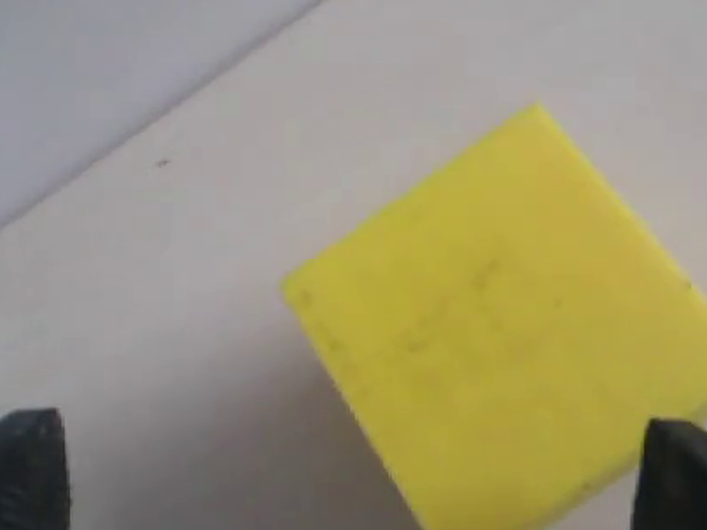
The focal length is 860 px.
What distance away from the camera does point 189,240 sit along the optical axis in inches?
9.26

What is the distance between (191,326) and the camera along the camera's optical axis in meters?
0.228

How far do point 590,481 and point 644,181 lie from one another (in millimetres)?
98

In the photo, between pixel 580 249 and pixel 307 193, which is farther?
pixel 307 193

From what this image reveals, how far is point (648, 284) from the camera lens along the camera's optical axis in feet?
0.468

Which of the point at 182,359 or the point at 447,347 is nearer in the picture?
the point at 447,347

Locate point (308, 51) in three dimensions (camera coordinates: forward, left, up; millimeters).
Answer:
(242, 13, 60)

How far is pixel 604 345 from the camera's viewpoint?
141 mm

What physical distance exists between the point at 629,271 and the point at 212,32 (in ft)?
0.449

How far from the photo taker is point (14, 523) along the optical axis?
102 millimetres

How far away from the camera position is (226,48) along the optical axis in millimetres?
241

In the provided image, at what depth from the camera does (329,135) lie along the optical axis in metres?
0.234

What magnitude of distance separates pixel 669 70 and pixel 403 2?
7.3 cm

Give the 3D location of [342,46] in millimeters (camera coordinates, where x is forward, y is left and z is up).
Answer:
(241, 3, 61)

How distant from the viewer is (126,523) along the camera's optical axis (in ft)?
0.712

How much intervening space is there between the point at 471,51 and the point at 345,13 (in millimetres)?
39

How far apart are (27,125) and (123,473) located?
0.303ft

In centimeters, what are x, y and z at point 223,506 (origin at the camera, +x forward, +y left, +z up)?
(21.2, 3.2, -5.9)

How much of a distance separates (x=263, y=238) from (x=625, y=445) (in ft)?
0.396

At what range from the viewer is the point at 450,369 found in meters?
0.146
